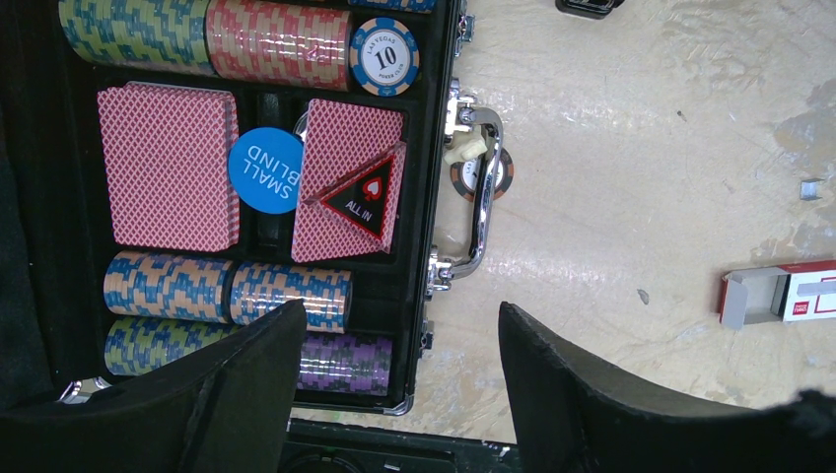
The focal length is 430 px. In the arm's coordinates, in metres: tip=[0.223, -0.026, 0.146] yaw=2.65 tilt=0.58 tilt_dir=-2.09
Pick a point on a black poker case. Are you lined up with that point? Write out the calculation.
Black poker case: at (53, 83)
Where the gripper would land: (406, 234)
Offset right in the image ~ -0.181 m
Offset up in the image ~ 0.082 m
Image right, in the arm's axes = (cos(yaw), sin(yaw)) = (cos(2.65), sin(2.65)) = (-0.882, 0.472)
Image up, in the arm's axes = (-sin(yaw), cos(yaw)) = (-0.472, -0.882)
Move = offset right * image right + offset up * image up = -0.181 * (-0.882, 0.472) + 0.082 * (-0.472, -0.882) = (0.121, -0.158) m
Goal = tip + move = (0.223, -0.026) + (0.121, -0.158) = (0.344, -0.184) m
Distance to move = sqrt(0.121**2 + (-0.158)**2) = 0.199 m
Lined up (within 0.02 m)? 0.199 >= 0.02, so no
